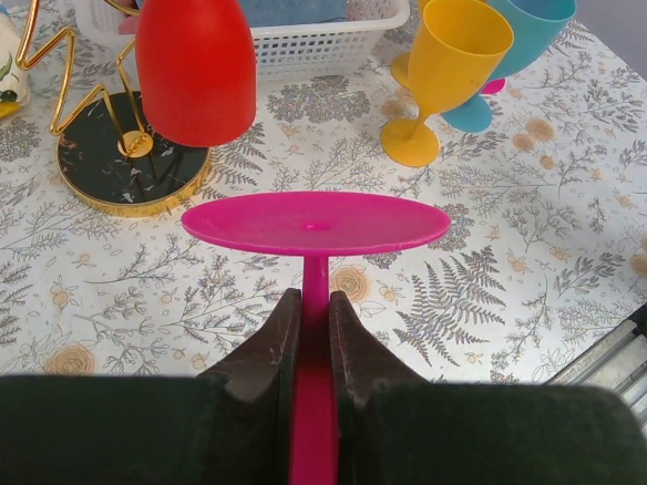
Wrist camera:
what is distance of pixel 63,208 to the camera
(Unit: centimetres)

42.8 centimetres

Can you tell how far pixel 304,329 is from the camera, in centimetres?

12.1 centimetres

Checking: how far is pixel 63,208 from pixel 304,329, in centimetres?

40.4 centimetres

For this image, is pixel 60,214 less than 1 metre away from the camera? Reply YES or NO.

YES

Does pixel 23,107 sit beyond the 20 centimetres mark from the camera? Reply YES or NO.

YES

